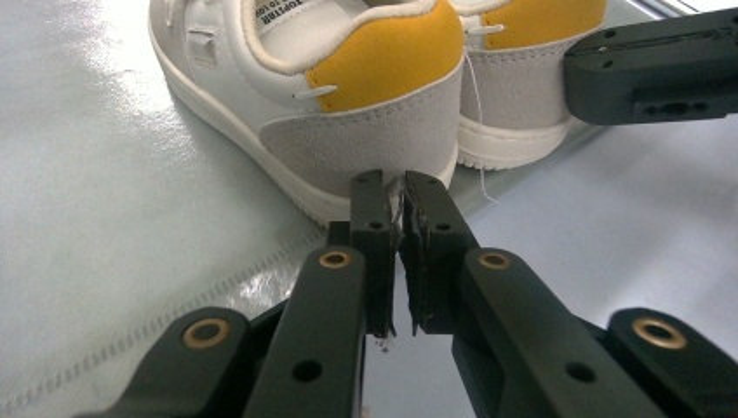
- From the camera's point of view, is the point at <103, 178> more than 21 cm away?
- No
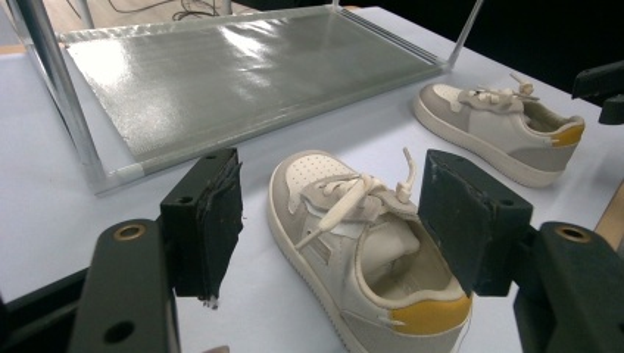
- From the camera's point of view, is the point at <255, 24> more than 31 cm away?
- Yes
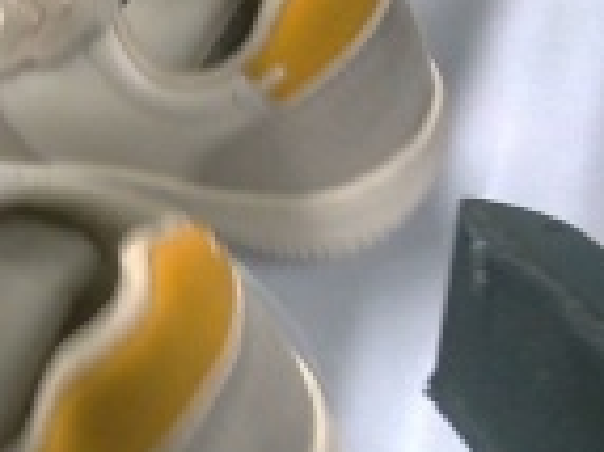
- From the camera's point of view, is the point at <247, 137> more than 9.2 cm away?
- Yes
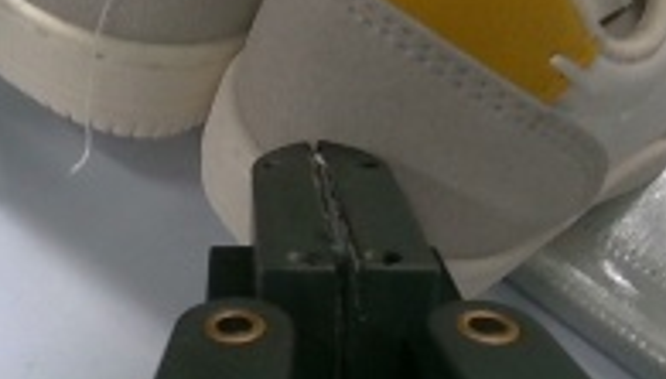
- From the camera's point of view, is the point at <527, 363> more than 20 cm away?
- No
